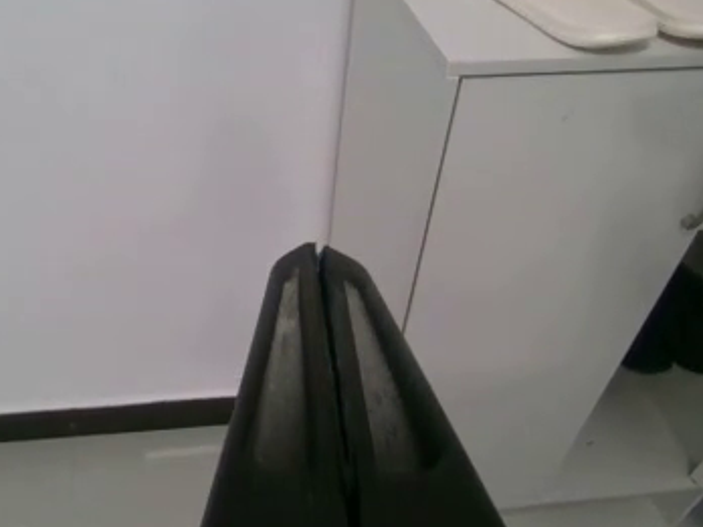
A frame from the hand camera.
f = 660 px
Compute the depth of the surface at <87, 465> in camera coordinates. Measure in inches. about 33.1 inches
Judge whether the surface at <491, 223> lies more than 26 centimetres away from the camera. yes
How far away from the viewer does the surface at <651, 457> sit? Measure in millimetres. about 885 millimetres
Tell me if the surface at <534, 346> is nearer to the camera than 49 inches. yes
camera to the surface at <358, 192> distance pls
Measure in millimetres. about 621 millimetres
